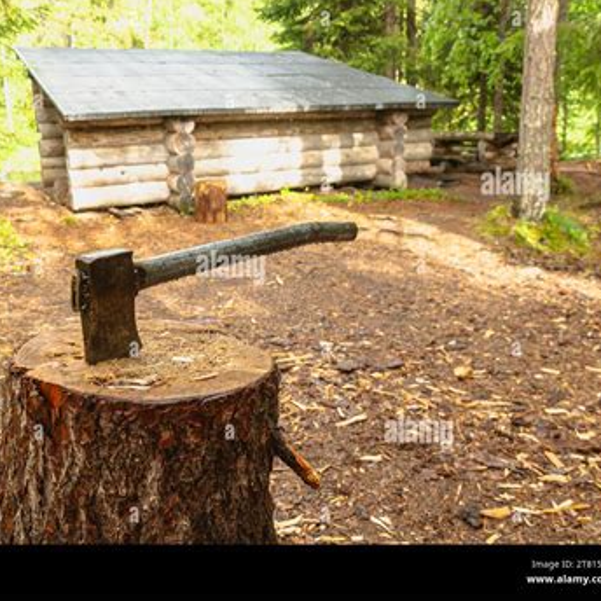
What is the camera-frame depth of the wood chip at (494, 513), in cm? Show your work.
Edge pixels: (481, 515), (512, 511)
True size across the view ~ 18.6 cm
Size in the image = sqrt((512 - 481)**2 + (515 - 511)**2) = 31 px
Focal length ~ 590 px
Distance = focal length * true size / size in the image = 590 * 18.6 / 31 = 354.0 cm
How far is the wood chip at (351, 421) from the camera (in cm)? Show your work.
Edge pixels: (335, 426), (367, 416)
True size across the view ~ 26.0 cm
Size in the image = sqrt((367 - 335)**2 + (426 - 416)**2) = 34 px
Distance = focal length * true size / size in the image = 590 * 26.0 / 34 = 451.2 cm
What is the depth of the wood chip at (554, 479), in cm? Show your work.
Edge pixels: (539, 477), (569, 481)
True size across the view ~ 19.5 cm
Size in the image = sqrt((569 - 539)**2 + (481 - 477)**2) = 30 px
Distance = focal length * true size / size in the image = 590 * 19.5 / 30 = 383.5 cm
